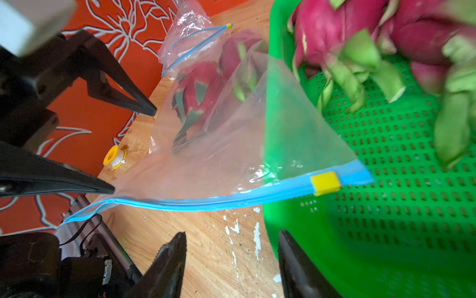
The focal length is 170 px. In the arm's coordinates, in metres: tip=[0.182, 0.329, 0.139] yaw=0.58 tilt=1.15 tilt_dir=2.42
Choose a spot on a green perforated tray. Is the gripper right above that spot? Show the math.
Green perforated tray: pixel (385, 236)
Where the gripper would land: (290, 255)
Error right in the image ≈ 0.088 m
Error up in the image ≈ 0.012 m
Image right, in the arm's axes = (cos(yaw), sin(yaw)) = (cos(0.58), sin(0.58)) = (0.836, 0.548)
Image up, in the arm's axes = (-sin(yaw), cos(yaw)) = (-0.548, 0.836)
Move = error right × image right + error up × image up = 0.088 × (0.836, 0.548) + 0.012 × (-0.548, 0.836) = (0.067, 0.058) m
New position = tip + move = (0.182, 0.329) + (0.067, 0.058) = (0.249, 0.387) m
Length of the move = √(0.067² + 0.058²) = 0.089 m
Lined up (within 0.02 m)? 0.089 ≥ 0.02, so no
